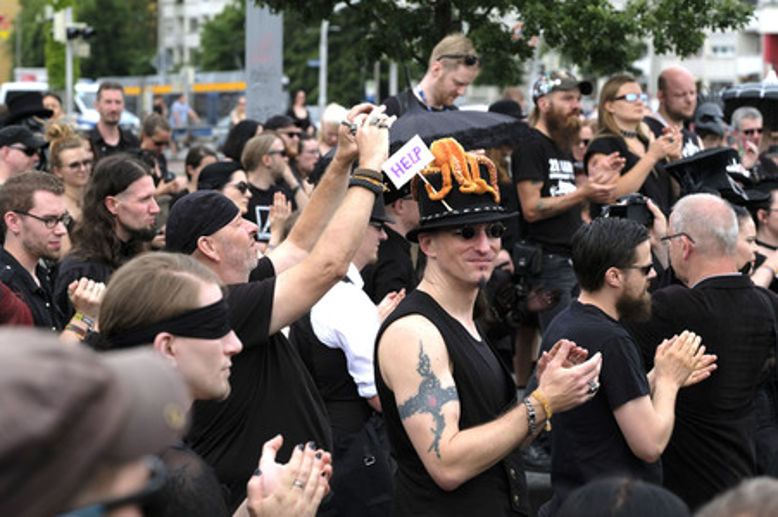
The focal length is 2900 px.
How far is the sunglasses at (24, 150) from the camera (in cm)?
1350.0
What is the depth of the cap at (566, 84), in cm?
1280.0
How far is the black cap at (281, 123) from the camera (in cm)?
1670.0
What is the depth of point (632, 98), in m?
13.577
